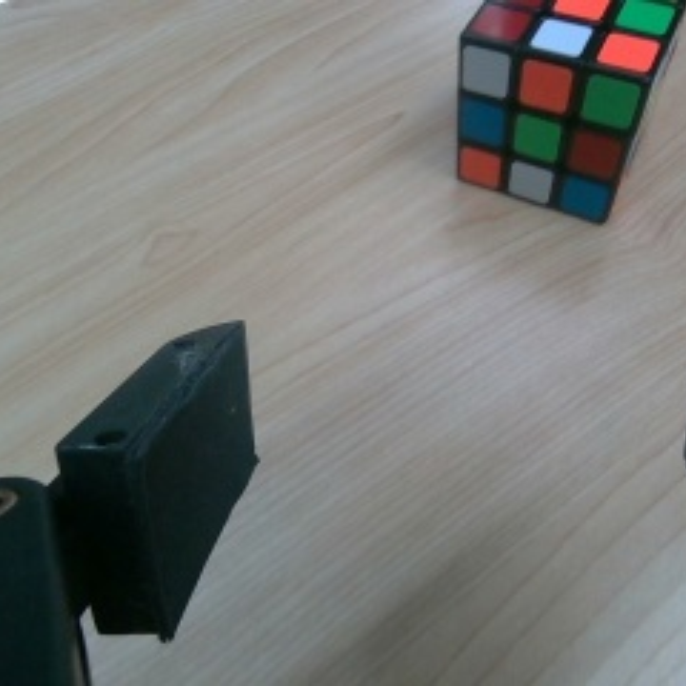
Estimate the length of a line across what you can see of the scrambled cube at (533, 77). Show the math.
Real span ~ 5.5 cm
Edges: (461, 55), (644, 113)
Apparent span = sqrt((644 - 461)**2 + (113 - 55)**2) = 192 px
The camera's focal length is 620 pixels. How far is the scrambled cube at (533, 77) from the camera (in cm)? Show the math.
Distance = focal length * real span / apparent span = 620 * 5.5 / 192 = 17.8 cm
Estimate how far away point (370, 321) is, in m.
0.20
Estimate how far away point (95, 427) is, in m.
0.07
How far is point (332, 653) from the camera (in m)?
0.15
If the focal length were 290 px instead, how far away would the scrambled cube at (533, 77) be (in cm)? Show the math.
Distance = focal length * real span / apparent span = 290 * 5.5 / 192 = 8.3 cm
